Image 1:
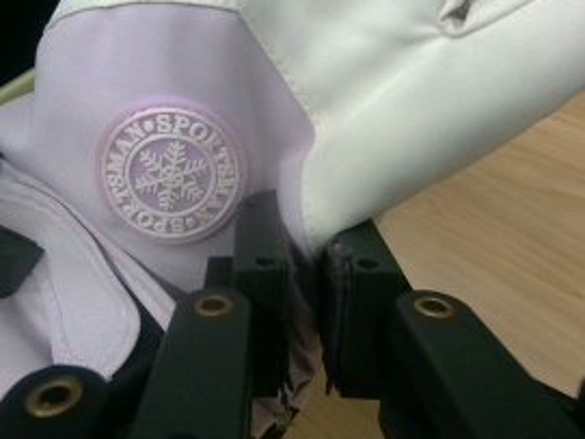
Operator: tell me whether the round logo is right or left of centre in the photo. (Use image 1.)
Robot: left
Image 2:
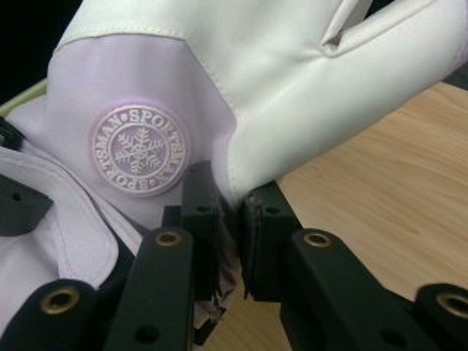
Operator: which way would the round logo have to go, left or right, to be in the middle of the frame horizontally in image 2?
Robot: right
